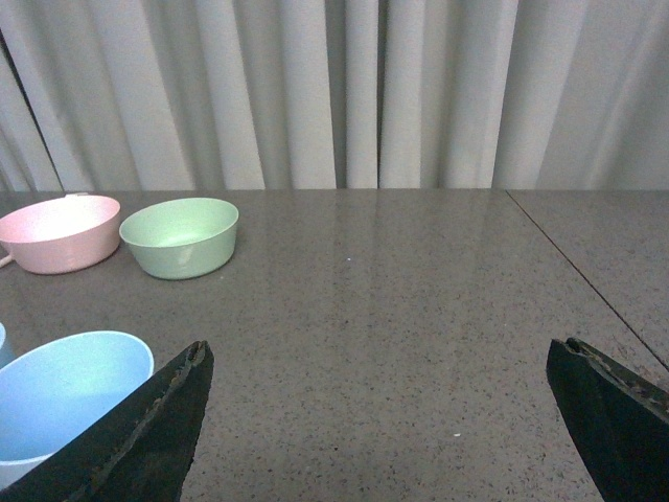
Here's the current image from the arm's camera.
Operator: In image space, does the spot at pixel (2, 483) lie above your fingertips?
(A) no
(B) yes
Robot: (A)
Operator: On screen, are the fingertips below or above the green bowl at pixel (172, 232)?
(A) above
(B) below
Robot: (B)
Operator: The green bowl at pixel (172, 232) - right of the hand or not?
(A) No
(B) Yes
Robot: (A)
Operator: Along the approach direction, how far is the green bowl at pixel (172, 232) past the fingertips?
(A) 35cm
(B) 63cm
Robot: (A)
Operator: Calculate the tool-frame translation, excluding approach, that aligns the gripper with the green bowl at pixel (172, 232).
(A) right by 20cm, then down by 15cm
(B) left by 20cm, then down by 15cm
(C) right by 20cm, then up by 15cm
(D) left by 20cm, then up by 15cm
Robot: (B)
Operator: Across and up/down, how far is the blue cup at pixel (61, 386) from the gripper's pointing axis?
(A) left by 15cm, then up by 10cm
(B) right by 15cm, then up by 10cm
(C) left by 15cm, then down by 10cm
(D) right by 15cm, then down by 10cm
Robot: (C)
